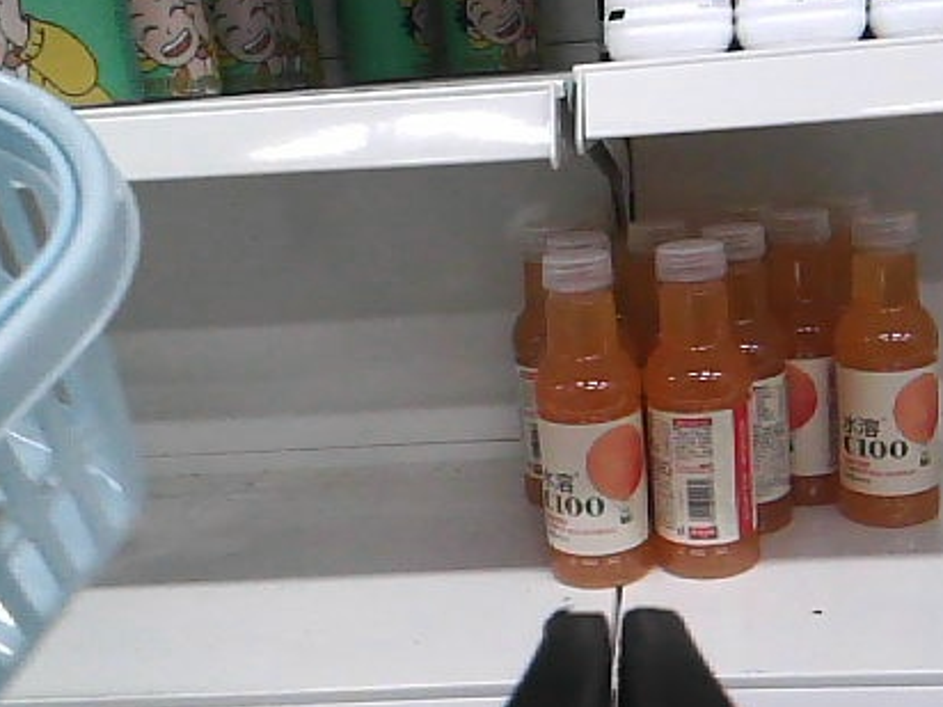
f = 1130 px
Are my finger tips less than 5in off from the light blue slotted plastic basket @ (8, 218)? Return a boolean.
false

